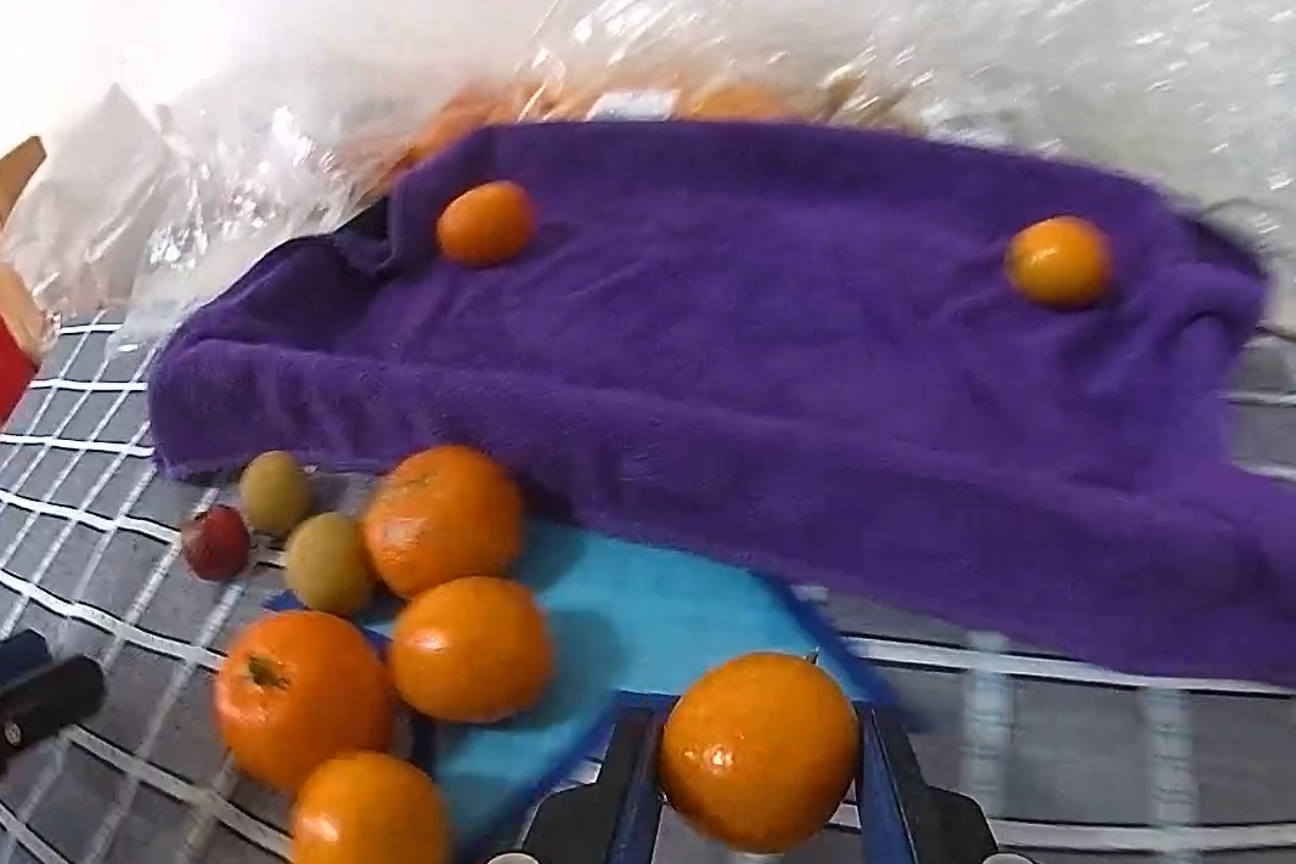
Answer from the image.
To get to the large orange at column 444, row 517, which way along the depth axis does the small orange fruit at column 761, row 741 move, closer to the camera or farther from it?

Farther

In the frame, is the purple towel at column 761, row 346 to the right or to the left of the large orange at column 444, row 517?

Right

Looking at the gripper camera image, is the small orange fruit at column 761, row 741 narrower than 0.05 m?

Yes

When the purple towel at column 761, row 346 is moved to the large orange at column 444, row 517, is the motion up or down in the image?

Down

